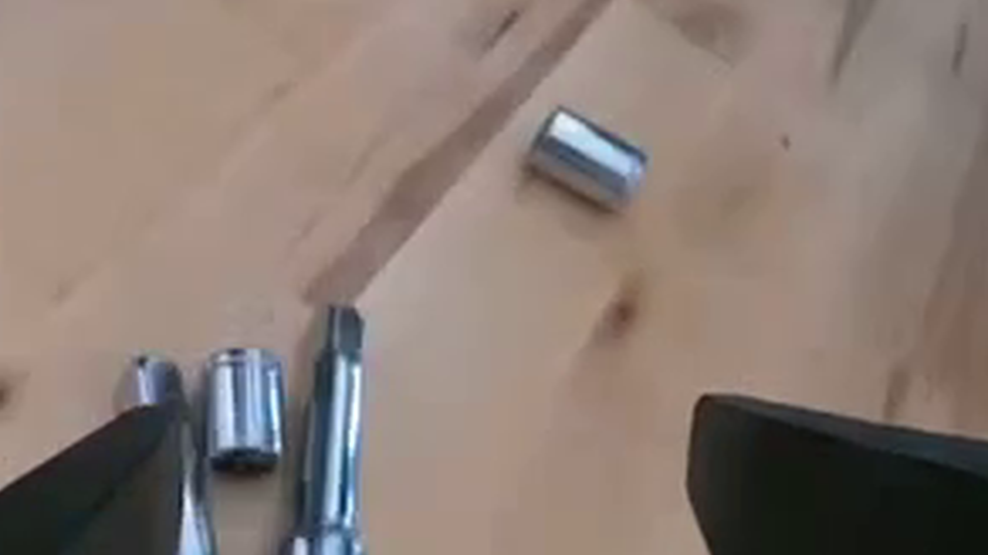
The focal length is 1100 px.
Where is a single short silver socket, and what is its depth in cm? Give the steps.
Position in the image: (583, 160)
Edge pixels: (535, 135), (638, 186)
Span in pixels = sqrt((638 - 535)^2 + (186 - 135)^2) = 115 px
Real span: about 2.8 cm
Distance from the camera = focal length * real span / span in pixels = 1100 * 2.8 / 115 = 26.8 cm
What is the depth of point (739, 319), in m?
0.269
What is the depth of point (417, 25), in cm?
29.2
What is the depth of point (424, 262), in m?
0.247
